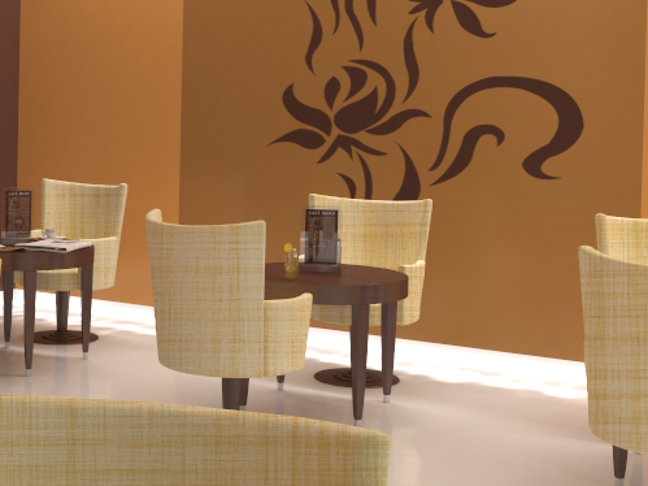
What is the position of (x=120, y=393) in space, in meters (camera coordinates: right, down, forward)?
(-1.06, 0.78, 6.01)

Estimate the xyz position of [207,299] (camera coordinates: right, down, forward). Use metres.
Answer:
(-0.49, 0.24, 4.82)

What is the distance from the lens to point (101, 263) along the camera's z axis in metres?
7.19

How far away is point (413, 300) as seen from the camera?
639cm

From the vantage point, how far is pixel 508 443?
5.41 m

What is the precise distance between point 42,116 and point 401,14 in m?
3.00

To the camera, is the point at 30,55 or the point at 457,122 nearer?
the point at 457,122

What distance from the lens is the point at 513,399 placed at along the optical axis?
628 cm

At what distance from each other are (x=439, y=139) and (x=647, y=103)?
4.03ft

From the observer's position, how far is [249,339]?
4.86 m

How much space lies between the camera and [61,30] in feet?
27.5

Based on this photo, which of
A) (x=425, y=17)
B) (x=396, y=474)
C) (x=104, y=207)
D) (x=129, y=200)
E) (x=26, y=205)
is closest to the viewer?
(x=396, y=474)

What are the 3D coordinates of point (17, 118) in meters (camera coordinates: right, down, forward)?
(-2.35, -0.95, 8.64)

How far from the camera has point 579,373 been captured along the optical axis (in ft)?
22.9

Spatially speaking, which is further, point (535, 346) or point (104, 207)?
point (104, 207)

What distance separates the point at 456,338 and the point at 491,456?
2.03 meters

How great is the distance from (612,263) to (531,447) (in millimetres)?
1617

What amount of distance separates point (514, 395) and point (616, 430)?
2286 millimetres

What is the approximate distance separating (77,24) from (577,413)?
4567mm

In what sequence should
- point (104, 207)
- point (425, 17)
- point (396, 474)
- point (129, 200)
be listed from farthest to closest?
1. point (129, 200)
2. point (104, 207)
3. point (425, 17)
4. point (396, 474)

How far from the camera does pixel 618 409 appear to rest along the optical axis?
407cm

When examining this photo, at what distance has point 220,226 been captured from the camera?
4753 millimetres

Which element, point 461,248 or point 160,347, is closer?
point 160,347
